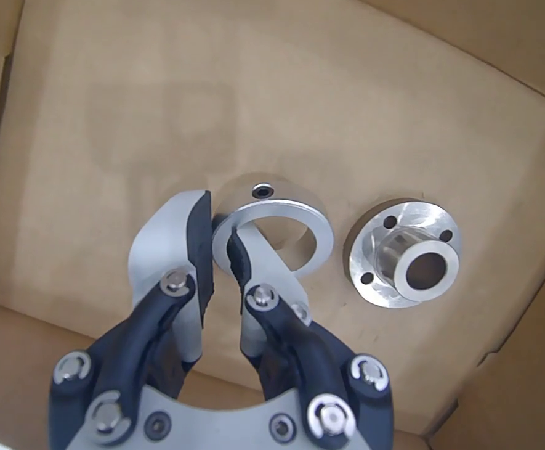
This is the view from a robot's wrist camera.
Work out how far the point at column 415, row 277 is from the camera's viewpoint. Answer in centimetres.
14.7 centimeters

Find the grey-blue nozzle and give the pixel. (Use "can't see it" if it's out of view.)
can't see it

